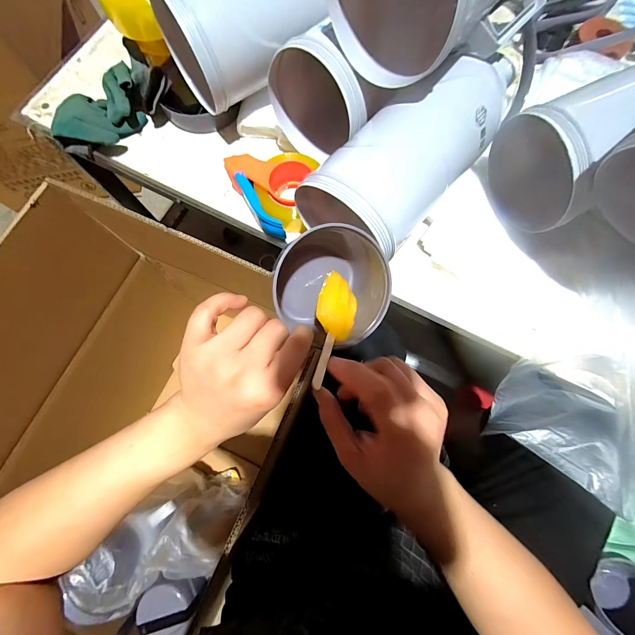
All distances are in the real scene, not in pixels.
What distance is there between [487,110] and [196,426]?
1.639 ft

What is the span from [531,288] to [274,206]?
43.0cm

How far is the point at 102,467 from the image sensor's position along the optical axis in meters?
0.24

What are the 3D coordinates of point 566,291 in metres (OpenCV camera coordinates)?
(0.382, -0.041, 0.459)

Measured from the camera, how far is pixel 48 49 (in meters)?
0.85

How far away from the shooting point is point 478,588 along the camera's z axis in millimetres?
243

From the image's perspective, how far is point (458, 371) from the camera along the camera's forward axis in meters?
0.87

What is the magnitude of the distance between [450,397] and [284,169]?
2.488 ft

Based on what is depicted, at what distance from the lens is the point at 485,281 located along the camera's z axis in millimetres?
507

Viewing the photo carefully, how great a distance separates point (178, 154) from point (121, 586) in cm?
81.9

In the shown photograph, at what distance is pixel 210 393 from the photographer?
22.6 cm

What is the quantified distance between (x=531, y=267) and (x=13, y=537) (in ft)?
2.19

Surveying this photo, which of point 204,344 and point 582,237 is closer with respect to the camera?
point 204,344

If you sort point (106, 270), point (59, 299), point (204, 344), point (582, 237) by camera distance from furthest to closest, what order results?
point (106, 270) > point (59, 299) > point (582, 237) > point (204, 344)

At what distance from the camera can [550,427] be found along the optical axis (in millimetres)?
412

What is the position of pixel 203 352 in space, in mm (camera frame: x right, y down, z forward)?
(-85, 26, 222)

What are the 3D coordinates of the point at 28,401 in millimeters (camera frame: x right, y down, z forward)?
(-569, 166, 587)

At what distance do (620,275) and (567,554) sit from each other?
1.303 ft

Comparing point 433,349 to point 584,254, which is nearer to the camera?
point 584,254

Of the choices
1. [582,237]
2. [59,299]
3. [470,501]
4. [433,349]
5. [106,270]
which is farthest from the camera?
[433,349]

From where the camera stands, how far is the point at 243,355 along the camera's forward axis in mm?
224

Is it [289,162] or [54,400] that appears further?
[54,400]

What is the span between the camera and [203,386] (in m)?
0.23
